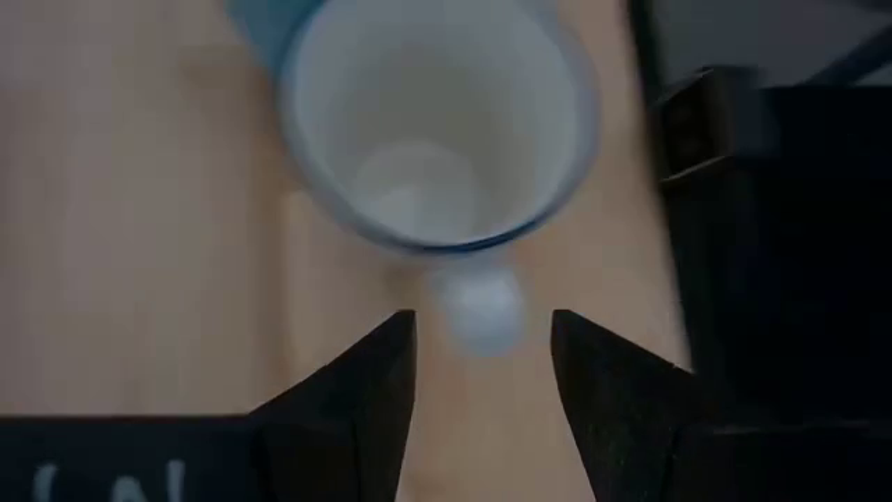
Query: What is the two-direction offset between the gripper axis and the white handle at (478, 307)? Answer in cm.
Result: right 0.4 centimetres, down 4.4 centimetres
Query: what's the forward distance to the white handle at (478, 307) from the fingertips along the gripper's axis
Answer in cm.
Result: ~10.3 centimetres
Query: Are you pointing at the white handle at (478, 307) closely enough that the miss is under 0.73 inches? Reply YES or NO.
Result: NO
